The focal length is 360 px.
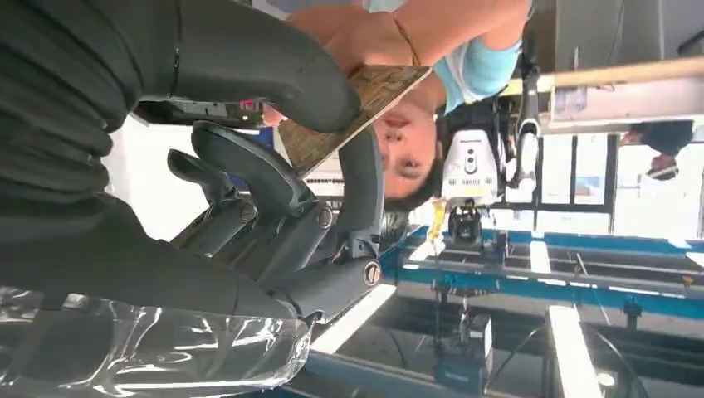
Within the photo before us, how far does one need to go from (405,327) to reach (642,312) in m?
1.93

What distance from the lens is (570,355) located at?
2.26 m

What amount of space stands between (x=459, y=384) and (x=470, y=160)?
1124 millimetres

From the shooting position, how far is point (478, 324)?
1.81 meters

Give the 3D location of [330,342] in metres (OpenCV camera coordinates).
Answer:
(-0.158, 1.014, 2.592)

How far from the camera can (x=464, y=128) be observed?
1775mm

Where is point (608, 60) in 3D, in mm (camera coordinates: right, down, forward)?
(1348, -743, 1871)

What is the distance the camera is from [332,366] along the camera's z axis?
2259mm

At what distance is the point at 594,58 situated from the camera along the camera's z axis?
1.89 meters

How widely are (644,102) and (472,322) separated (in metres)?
1.53

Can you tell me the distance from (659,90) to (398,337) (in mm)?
2414

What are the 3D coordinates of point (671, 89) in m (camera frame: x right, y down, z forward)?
(1.699, -0.603, 1.900)

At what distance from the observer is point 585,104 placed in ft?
6.67

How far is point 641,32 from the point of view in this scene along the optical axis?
1818 millimetres

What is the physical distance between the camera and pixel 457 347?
73.49 inches

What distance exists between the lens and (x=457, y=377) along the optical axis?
1.81m

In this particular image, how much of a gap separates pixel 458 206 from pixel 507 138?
0.43 meters
